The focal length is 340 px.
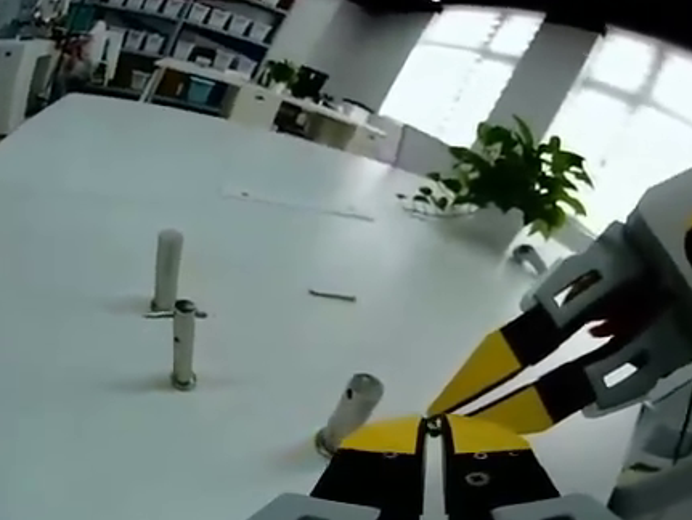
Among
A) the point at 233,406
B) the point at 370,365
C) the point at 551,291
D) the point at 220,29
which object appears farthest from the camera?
the point at 220,29

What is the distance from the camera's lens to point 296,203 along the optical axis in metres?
0.558

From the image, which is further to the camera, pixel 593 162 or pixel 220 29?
pixel 220 29

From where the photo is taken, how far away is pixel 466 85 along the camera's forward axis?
3238mm

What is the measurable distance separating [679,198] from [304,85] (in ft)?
12.904

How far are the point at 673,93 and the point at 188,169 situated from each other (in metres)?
3.108

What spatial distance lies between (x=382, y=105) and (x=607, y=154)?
3108 millimetres

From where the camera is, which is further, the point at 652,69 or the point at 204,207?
the point at 652,69

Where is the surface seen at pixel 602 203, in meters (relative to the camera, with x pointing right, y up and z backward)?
(1.901, 0.457, -2.007)

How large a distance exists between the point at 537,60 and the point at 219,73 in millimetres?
3037

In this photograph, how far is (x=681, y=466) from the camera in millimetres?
152

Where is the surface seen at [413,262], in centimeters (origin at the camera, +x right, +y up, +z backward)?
(10.7, -0.4, -53.7)

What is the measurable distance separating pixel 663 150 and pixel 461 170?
2194 mm

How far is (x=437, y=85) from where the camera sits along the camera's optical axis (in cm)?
359.3

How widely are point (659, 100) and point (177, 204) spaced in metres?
3.073

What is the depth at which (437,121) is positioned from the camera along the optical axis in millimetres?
3529

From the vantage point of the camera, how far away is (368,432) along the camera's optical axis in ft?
0.305

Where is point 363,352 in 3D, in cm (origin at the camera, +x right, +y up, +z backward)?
(1.4, -8.3, -29.9)

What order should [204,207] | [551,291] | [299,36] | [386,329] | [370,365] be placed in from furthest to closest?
[299,36] > [204,207] > [386,329] > [370,365] > [551,291]

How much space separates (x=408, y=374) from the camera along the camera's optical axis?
0.952 feet

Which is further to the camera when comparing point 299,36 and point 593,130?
point 299,36

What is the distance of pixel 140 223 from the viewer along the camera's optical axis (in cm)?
32.9

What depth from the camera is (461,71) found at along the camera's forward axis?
3.322m
